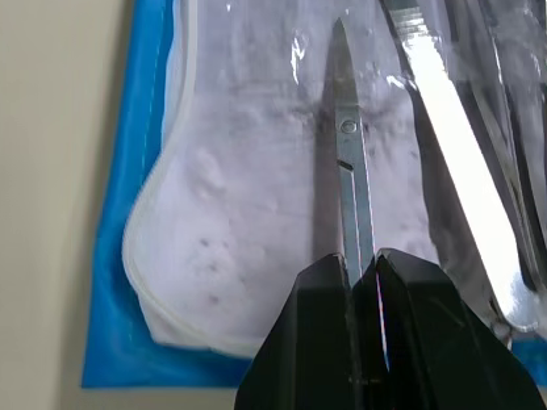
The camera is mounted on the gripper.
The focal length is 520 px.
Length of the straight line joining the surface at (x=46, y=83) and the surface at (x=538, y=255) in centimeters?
Straight-line distance, the surface at (x=46, y=83) to the surface at (x=538, y=255): 13.4 cm.

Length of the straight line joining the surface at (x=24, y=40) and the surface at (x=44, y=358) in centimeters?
Straight-line distance, the surface at (x=24, y=40) to the surface at (x=44, y=358): 8.8 cm.

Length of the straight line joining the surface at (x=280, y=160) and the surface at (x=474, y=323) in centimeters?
Straight-line distance, the surface at (x=280, y=160) to the surface at (x=474, y=323): 6.7 cm.

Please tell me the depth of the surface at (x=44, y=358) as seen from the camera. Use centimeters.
In this image, the depth of the surface at (x=44, y=358) is roughly 12.3 cm.

